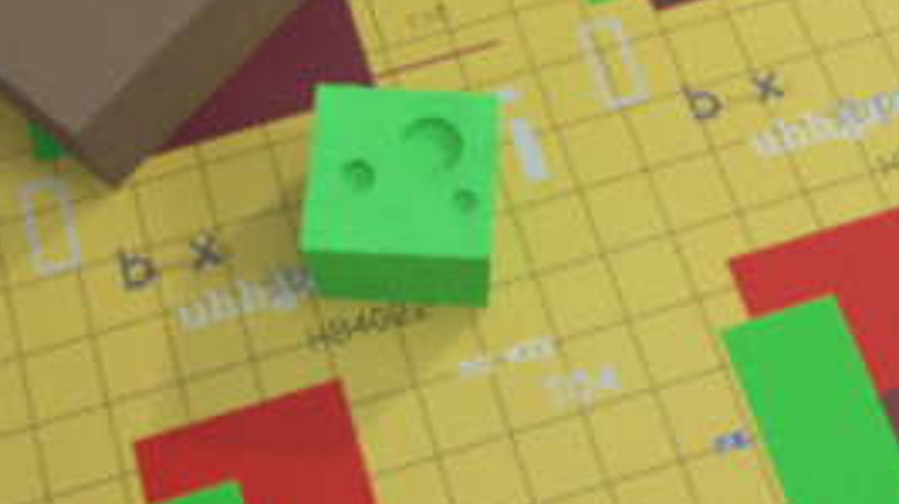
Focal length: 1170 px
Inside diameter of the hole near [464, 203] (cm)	1.1 cm
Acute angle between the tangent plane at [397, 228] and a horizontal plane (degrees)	0 deg
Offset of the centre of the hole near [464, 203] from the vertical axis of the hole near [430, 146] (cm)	2.9 cm
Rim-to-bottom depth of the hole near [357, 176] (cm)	0.6 cm
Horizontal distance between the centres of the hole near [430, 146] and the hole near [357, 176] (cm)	3.3 cm
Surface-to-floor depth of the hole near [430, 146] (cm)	0.7 cm
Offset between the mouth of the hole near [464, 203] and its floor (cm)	0.5 cm
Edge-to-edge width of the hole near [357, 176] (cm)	1.5 cm
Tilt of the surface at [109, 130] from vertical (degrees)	1 deg
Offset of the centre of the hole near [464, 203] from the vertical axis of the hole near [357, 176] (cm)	4.6 cm
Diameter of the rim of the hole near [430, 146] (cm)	2.7 cm
